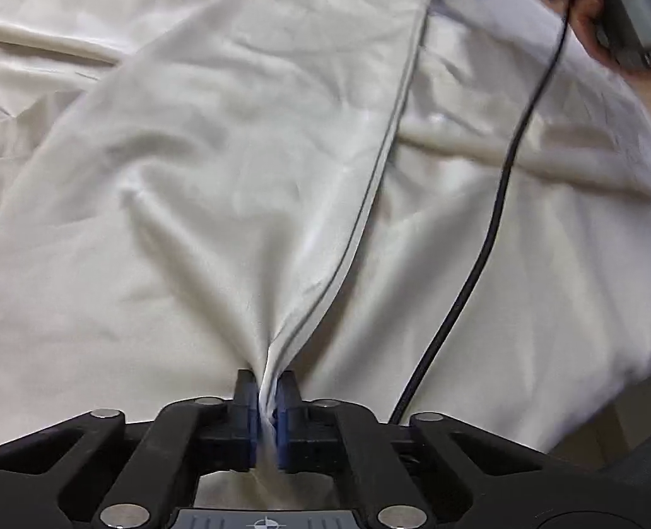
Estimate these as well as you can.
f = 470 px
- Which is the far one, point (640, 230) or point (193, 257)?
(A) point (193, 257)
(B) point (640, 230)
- B
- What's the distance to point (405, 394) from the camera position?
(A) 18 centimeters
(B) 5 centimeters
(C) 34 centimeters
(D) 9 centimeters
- A
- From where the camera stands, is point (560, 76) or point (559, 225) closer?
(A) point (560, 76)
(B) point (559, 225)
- B
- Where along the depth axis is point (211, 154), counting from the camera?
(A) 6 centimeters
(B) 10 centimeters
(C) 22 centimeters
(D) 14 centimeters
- C
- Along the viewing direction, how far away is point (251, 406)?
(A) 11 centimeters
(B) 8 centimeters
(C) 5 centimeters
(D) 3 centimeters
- A
